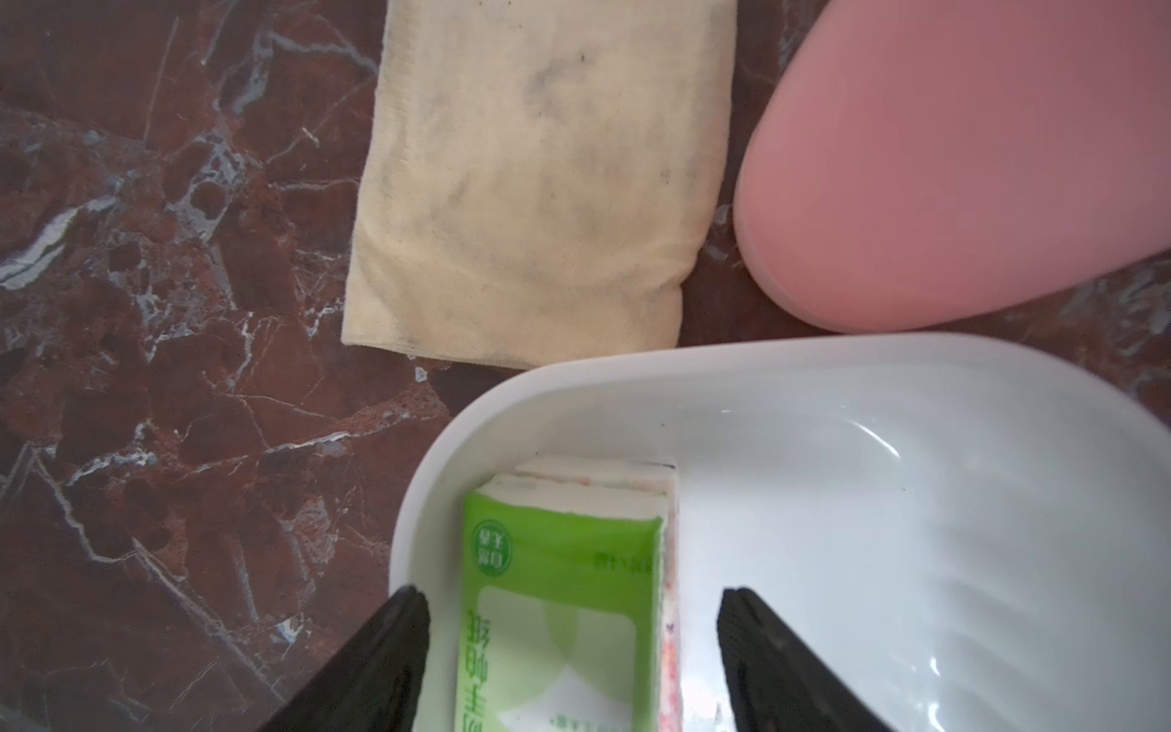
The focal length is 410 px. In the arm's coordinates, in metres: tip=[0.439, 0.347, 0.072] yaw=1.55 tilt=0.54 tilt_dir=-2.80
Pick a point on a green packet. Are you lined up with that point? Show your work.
Green packet: at (563, 545)
Where the gripper would land: (574, 603)
Gap right in the image ~ -0.003 m
Gap up in the image ~ 0.012 m
Image right, in the arm's axes = (cos(yaw), sin(yaw)) = (cos(1.55), sin(1.55)) = (0.021, 1.000)
Image up, in the arm's axes = (-sin(yaw), cos(yaw)) = (-1.000, 0.021)
Move = gap right * image right + gap up * image up = -0.003 * (0.021, 1.000) + 0.012 * (-1.000, 0.021) = (-0.012, -0.003) m
Target = tip + move = (0.439, 0.347) + (-0.012, -0.003) = (0.427, 0.344) m
Distance to move = sqrt((-0.012)**2 + (-0.003)**2) = 0.012 m
Lined up (within 0.02 m)? 0.012 < 0.02, so yes
